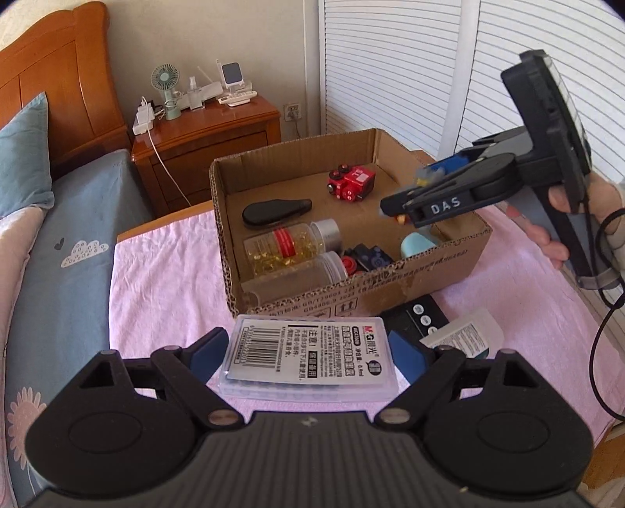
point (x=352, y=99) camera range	100 centimetres.
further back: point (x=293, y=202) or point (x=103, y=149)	Point (x=103, y=149).
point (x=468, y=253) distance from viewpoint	25 centimetres.
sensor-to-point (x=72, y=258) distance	47 centimetres.
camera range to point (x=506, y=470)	4 centimetres.
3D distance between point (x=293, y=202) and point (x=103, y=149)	86 centimetres.
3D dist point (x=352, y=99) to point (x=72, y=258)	106 centimetres.
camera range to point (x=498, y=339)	19 centimetres.
